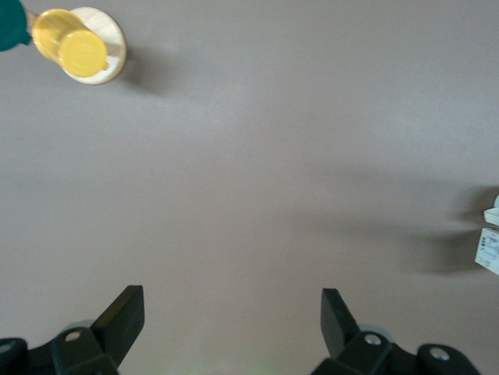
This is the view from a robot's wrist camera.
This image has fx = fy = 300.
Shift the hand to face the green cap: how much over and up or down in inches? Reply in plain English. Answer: 9.4 in to the left and 8.3 in up, then it's aligned.
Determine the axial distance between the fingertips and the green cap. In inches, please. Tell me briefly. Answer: 6.7 in or so.
